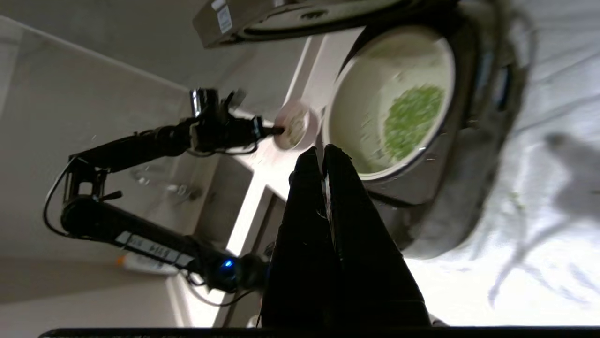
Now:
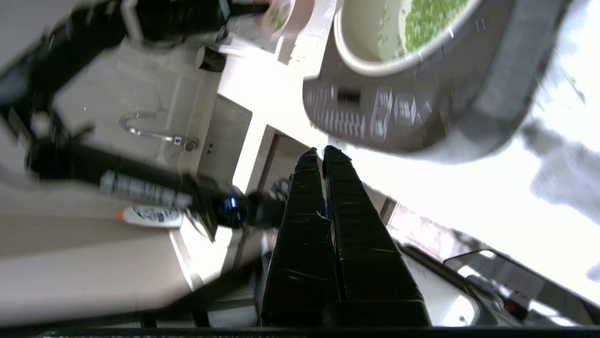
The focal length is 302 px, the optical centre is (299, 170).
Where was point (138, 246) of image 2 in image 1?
[136, 292]
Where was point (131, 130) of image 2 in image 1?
[140, 180]
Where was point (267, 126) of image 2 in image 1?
[267, 185]
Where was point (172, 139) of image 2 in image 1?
[177, 187]
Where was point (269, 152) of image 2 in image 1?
[267, 209]
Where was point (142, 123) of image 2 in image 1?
[151, 174]
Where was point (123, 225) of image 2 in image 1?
[122, 271]
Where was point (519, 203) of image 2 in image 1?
[477, 294]
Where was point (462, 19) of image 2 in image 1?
[417, 151]
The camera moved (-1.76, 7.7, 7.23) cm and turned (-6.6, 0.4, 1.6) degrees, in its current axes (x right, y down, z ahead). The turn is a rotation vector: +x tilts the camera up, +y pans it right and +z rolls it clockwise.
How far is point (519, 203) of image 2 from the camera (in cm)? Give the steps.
In image 1: (477, 294)
Lens distortion: small
Corrected for the turn = (477, 294) rotated by (6.6, -0.4, -1.6) degrees = (470, 250)
Shift in x = 470 − 519 = -49 px
Pixels from centre = 470 − 299 = 171 px
Depth = (focal length × move right − pixels from centre × move ahead) ÷ shift = (302 × (-1.76) − 171 × 7.23) ÷ (-49) = (-531.52 − 1236.33) ÷ (-49) = -1767.85 ÷ (-49) = 36.1 cm
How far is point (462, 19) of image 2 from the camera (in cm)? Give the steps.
In image 1: (417, 151)
Lens distortion: small
Corrected for the turn = (417, 151) rotated by (6.6, -0.4, -1.6) degrees = (415, 112)
Shift in y = 112 − 19 = 93 px
Pixels from centre = 112 − 170 = -58 px
Depth = (focal length × move down − pixels from centre × move ahead) ÷ shift = (302 × 7.7 − (-58) × 7.23) ÷ 93 = (2325.4 − (-419.34)) ÷ 93 = 2744.74 ÷ 93 = 29.5 cm
